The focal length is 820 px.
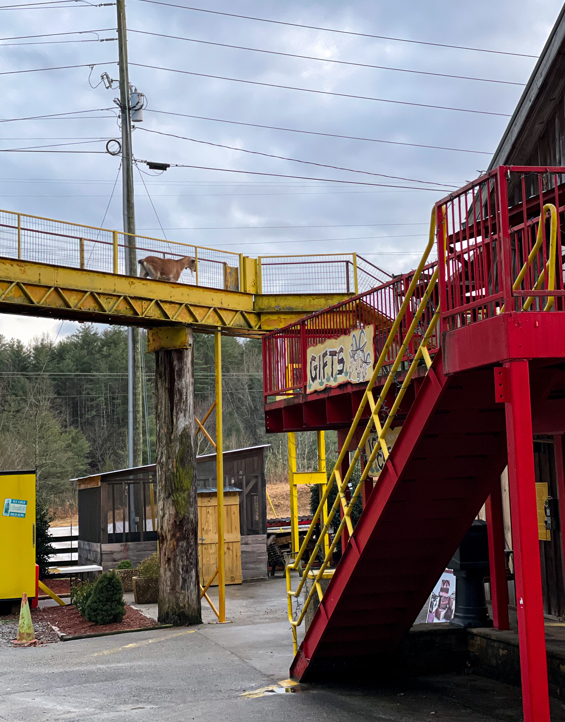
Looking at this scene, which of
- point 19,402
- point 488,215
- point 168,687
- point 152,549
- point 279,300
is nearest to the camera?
point 488,215

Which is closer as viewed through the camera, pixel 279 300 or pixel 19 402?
pixel 279 300

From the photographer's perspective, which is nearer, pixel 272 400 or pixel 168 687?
pixel 168 687

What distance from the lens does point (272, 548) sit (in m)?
23.0

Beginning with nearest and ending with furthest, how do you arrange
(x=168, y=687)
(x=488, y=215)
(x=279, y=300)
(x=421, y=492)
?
(x=488, y=215)
(x=421, y=492)
(x=168, y=687)
(x=279, y=300)

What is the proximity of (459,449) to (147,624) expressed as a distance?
9.01 m

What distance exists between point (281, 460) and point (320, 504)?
5043cm

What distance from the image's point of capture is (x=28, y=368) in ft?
204

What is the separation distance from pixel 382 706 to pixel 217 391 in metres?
8.54

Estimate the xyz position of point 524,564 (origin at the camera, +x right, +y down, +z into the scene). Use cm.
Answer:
(168, 141, 573)

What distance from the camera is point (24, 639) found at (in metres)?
13.5

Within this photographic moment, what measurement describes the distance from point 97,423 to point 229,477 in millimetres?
43984

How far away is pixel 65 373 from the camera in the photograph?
2509 inches

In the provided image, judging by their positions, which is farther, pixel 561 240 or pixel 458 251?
pixel 561 240

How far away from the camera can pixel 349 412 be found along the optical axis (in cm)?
1096

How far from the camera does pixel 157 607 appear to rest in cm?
1766

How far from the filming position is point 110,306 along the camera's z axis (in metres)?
14.2

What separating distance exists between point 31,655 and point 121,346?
53.1 metres

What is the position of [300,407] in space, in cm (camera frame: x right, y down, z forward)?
(27, 69, 1231)

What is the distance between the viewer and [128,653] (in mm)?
12153

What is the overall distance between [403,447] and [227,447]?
5852 centimetres

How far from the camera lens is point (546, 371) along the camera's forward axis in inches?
272

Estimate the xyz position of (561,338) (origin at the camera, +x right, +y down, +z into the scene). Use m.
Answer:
(2.01, -0.16, 5.96)
